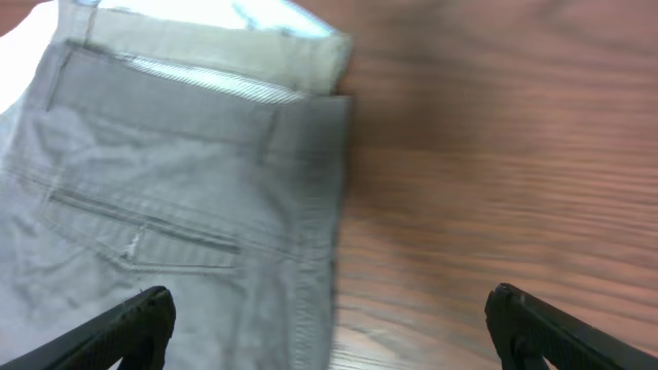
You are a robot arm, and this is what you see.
The grey shorts at <172, 179>, left or right of the fingertips, and how much? Answer in cm. Answer: left by 10.7 cm
How far from the tips of my gripper is the welt pocket at <147, 242>? Answer in cm. Answer: about 16.6 cm
After a 29 cm push forward along its pointing axis, is the end effector still shy of the grey shorts at <172, 179>? (Y/N) Answer: N
